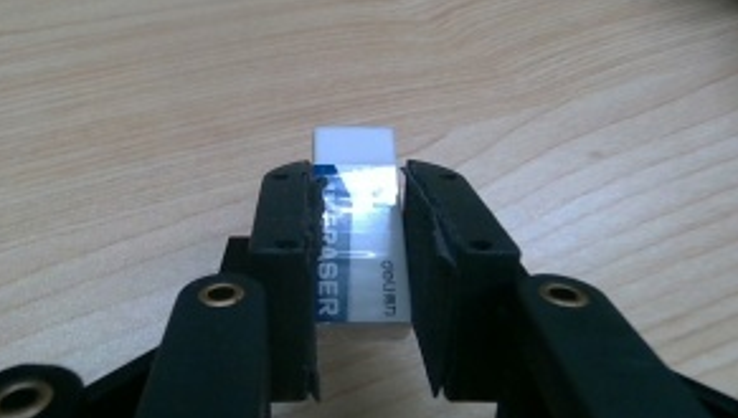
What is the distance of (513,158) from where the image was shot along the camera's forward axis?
15.7cm

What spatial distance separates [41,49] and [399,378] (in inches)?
5.96

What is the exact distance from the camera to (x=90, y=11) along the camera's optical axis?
0.178 m

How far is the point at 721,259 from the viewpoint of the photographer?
0.145m

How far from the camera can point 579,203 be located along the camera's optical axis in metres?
0.150

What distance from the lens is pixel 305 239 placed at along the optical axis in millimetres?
81

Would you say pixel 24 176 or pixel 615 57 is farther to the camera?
pixel 615 57

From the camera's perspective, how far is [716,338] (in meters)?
0.134

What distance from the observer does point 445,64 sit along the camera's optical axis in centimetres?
17.6

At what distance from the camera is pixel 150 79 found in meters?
0.163

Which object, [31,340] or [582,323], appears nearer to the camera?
[582,323]

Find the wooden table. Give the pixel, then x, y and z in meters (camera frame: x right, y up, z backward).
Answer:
(84,64), at (-0.091, 0.046, -0.164)

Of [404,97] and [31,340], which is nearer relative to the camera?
[31,340]

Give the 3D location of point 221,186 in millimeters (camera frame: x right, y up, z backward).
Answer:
(-39, 6, -144)

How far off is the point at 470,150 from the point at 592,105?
4.3 cm

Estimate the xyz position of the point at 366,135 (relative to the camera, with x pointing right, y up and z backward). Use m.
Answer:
(-0.001, 0.017, -0.126)

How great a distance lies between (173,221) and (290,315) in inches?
2.81

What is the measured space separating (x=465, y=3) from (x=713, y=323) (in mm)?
122

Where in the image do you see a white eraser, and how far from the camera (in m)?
[356, 214], 0.111 m
